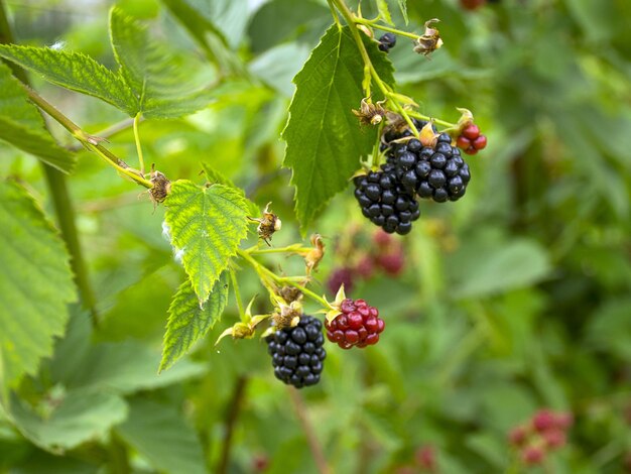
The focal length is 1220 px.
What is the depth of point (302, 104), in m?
0.343
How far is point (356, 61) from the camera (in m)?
0.348
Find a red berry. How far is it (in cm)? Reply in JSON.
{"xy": [355, 325], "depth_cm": 35.1}
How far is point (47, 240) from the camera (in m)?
0.342
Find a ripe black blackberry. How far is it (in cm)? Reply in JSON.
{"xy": [428, 166], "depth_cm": 34.4}
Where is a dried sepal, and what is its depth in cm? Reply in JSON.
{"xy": [267, 224], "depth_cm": 33.6}
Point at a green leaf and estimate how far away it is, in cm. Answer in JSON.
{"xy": [329, 120], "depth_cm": 35.1}
